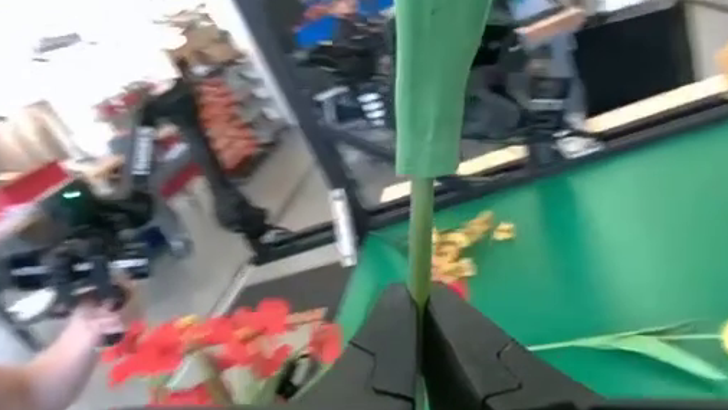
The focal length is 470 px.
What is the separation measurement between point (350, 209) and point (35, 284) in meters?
0.52

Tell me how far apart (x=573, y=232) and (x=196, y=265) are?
3.58 m

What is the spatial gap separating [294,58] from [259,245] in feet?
1.38

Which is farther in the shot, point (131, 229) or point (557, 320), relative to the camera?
point (131, 229)

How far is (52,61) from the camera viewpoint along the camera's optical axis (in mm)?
3934

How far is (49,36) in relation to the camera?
3895mm

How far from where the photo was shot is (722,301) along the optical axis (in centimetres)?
44.7

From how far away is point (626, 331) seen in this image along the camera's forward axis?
46.6 cm

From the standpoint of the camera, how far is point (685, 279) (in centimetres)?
48.9

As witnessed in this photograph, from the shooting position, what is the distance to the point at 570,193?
2.376 ft

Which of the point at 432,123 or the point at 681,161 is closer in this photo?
the point at 432,123

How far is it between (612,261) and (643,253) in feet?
0.11

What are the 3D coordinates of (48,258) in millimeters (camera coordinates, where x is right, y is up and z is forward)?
(-465, -78, 682)

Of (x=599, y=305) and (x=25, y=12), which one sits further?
(x=25, y=12)

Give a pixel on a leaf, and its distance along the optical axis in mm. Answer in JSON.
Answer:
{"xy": [442, 66], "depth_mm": 88}

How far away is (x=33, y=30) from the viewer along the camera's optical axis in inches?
151.56

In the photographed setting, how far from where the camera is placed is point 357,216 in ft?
3.01

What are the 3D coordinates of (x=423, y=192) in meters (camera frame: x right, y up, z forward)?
(0.012, 0.002, 0.093)
